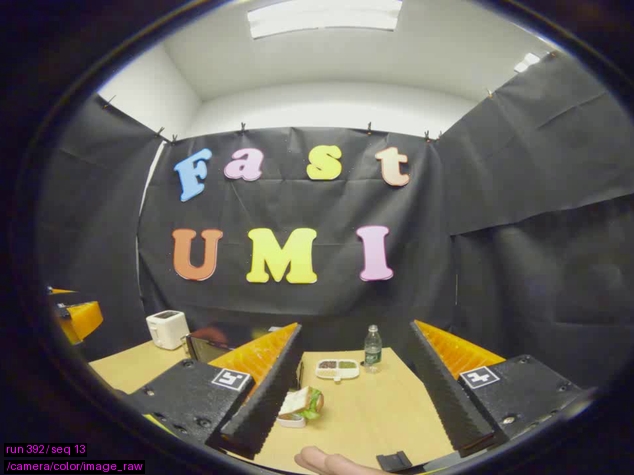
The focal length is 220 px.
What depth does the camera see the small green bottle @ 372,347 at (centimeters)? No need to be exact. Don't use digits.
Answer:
Sixty-two centimetres.
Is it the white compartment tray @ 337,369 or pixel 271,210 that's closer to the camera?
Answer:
The white compartment tray @ 337,369.
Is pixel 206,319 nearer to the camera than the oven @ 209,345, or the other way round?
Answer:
The oven @ 209,345.
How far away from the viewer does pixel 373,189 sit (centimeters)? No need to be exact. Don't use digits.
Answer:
One hundred nine centimetres.
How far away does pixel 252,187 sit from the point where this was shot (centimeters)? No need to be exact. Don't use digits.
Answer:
One hundred ten centimetres.
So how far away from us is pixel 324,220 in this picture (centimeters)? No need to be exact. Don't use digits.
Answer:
One hundred nine centimetres.
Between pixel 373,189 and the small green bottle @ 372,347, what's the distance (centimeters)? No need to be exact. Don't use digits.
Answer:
Eighty-six centimetres.
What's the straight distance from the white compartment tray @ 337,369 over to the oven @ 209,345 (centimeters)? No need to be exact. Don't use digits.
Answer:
Forty-six centimetres.
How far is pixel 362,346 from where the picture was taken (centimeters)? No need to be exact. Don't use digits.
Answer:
Ninety-two centimetres.
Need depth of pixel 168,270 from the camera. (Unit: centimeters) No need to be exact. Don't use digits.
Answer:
Ninety-two centimetres.
